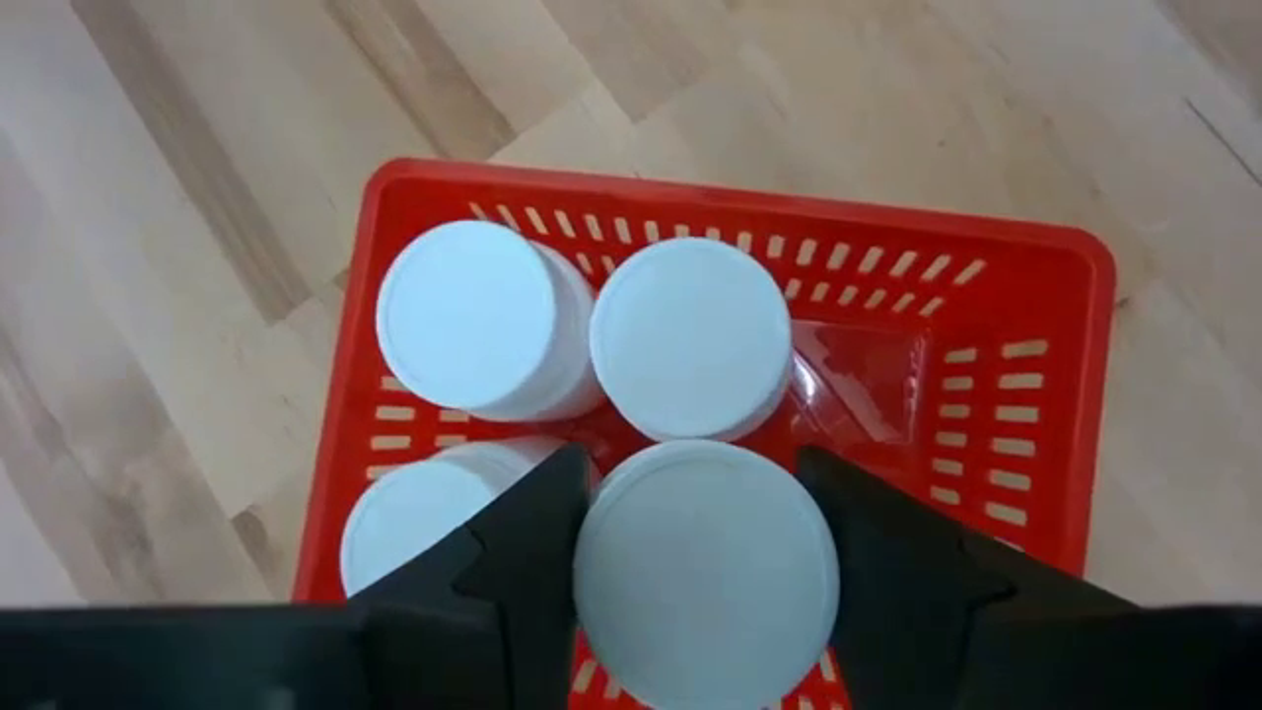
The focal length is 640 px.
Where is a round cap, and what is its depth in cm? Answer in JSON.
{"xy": [691, 318], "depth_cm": 10.8}
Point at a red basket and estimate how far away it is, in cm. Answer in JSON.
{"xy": [953, 306], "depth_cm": 15.0}
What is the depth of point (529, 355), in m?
0.108
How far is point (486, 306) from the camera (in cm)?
10.9
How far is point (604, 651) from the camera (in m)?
0.082
